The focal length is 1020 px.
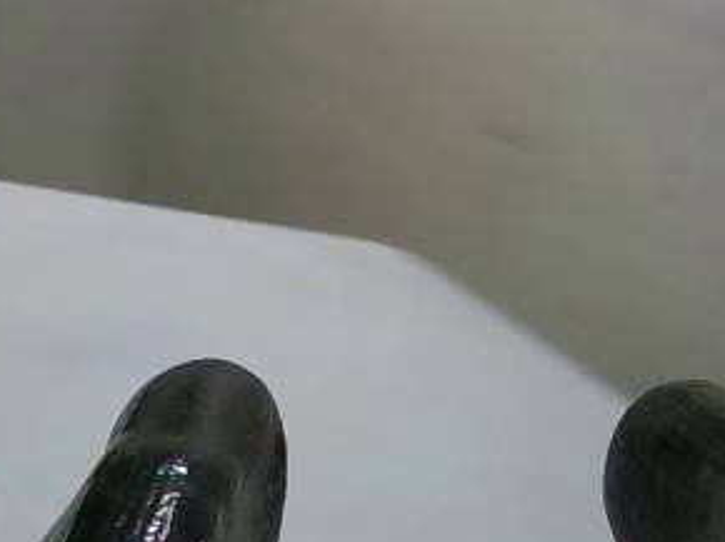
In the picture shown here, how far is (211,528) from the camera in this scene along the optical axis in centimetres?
6.8

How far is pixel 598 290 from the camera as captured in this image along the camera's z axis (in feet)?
3.19

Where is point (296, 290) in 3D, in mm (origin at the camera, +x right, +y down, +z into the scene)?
(-53, 17, 822)

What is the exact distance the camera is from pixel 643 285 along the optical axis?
930 mm

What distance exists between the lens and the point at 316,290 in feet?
2.71

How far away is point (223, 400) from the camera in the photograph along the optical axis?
8.9 centimetres

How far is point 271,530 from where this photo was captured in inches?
3.68

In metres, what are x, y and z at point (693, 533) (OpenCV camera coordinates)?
(0.027, 0.022, 0.082)

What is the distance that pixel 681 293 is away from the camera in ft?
2.95

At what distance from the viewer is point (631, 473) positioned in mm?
96

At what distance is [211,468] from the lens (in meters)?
0.07
